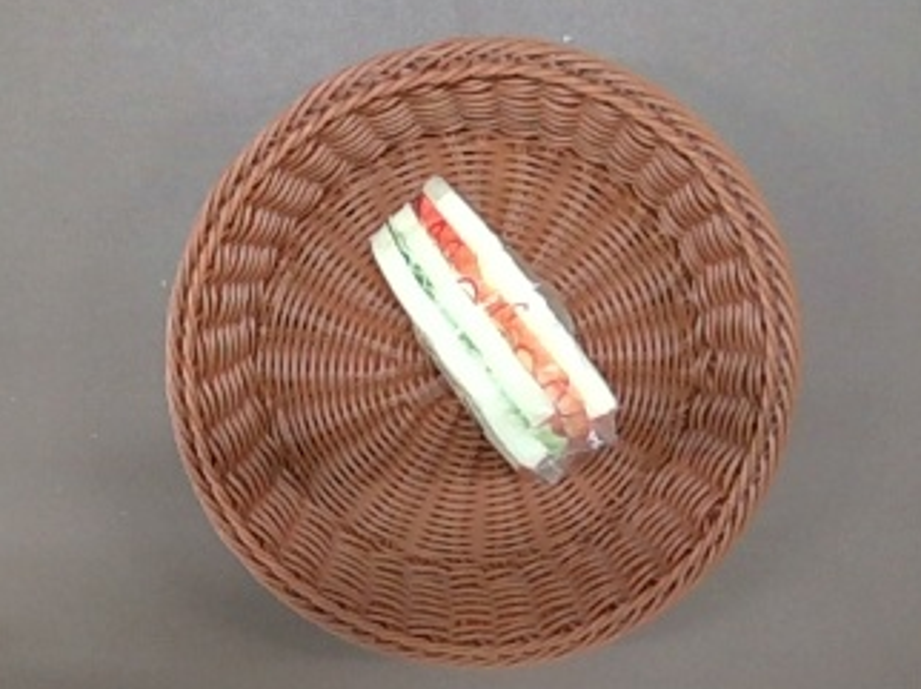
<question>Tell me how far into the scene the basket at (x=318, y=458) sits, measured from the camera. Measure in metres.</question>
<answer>0.568 m</answer>
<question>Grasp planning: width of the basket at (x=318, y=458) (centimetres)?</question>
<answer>28.5 cm</answer>
